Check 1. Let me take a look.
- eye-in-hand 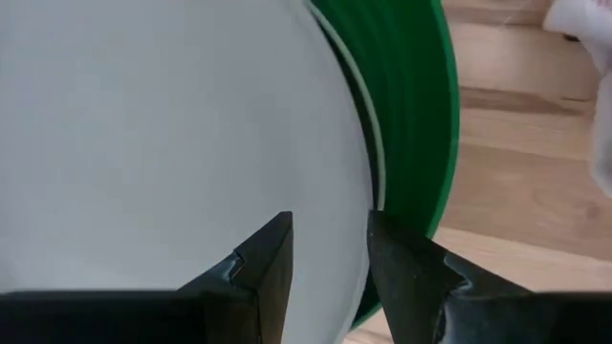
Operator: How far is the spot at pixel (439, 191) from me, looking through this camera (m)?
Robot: 0.116 m.
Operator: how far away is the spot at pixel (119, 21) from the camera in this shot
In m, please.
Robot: 0.157 m.
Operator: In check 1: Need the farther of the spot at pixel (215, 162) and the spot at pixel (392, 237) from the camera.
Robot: The spot at pixel (215, 162).
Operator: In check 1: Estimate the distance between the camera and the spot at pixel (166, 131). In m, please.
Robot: 0.171 m.
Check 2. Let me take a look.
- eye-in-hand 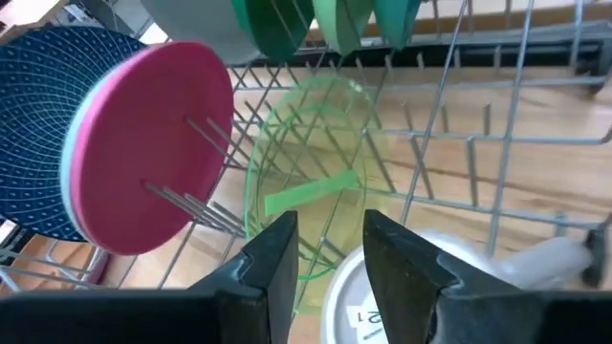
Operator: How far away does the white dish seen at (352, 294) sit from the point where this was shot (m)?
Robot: 0.157 m.
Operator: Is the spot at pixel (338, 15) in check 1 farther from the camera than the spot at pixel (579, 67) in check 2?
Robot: No.
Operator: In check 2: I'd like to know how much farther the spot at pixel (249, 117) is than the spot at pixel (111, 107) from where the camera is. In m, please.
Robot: 0.282 m.
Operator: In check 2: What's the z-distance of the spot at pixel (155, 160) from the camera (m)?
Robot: 0.275 m.
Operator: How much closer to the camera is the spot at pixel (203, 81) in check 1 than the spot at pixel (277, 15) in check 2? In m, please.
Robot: 0.196 m.
